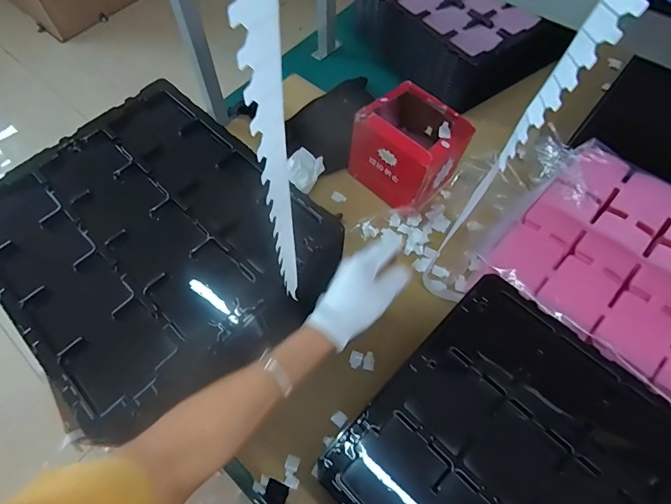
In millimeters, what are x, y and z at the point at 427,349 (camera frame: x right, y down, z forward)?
(110, 118, 498)

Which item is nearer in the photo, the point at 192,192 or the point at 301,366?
the point at 301,366

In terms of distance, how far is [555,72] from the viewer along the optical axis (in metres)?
0.330

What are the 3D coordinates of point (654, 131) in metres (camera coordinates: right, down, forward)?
(0.466, -0.177, 0.631)

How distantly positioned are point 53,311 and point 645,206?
2.571ft

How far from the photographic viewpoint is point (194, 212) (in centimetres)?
47.3

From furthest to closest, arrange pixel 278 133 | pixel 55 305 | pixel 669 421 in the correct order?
pixel 669 421, pixel 55 305, pixel 278 133

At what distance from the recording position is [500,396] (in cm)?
47.6

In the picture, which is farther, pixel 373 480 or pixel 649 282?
pixel 649 282

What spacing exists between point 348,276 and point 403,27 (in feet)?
2.007

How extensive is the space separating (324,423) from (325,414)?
0.012m

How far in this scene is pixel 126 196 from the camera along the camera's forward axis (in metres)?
0.477

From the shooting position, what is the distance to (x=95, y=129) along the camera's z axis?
0.520 meters

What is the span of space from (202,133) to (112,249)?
0.195 meters

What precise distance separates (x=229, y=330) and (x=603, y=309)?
479mm

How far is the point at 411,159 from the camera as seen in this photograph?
2.039ft

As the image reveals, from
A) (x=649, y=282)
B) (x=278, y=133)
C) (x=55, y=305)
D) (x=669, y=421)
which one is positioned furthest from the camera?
(x=649, y=282)

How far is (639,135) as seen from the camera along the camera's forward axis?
645 mm

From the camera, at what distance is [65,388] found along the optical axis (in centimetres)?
37.2

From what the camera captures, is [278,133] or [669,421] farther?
[669,421]

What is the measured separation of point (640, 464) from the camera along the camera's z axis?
0.449 metres

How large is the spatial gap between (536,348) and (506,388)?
6.2 cm

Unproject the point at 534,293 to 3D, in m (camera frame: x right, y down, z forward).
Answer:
(0.268, 0.057, 0.568)
